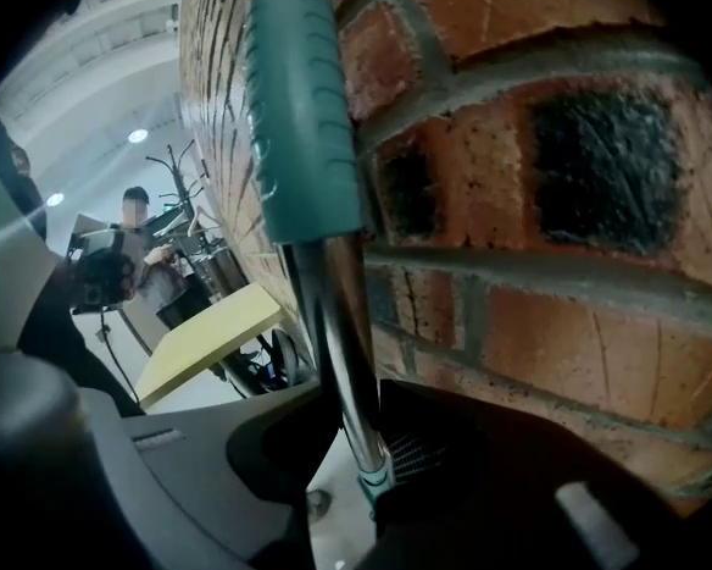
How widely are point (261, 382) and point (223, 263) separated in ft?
7.72

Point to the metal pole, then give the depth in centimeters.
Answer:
(339,338), 7.4 centimeters

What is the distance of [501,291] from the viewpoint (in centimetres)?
5.7

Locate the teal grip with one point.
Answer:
(300,105)

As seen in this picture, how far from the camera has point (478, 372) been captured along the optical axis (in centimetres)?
8.2

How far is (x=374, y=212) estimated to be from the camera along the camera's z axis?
0.09 metres

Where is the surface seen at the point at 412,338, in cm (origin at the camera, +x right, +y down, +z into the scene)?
(3.7, 3.5, 11.5)

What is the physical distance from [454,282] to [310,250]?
2.34 inches

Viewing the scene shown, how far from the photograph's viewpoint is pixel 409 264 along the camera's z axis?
88 millimetres

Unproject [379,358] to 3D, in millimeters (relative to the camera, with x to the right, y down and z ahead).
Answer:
(23, 72, 172)

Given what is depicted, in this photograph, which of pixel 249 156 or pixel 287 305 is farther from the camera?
pixel 287 305

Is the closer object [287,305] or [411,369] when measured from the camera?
[411,369]

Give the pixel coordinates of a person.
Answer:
(138,214)

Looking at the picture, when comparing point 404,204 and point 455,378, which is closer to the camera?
point 404,204

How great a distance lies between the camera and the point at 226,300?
84.9 centimetres

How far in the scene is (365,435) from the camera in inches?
3.60

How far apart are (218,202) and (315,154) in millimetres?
1084

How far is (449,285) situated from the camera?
0.07m

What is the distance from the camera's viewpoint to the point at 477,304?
6.8 cm

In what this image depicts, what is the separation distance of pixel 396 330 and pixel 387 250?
59 millimetres
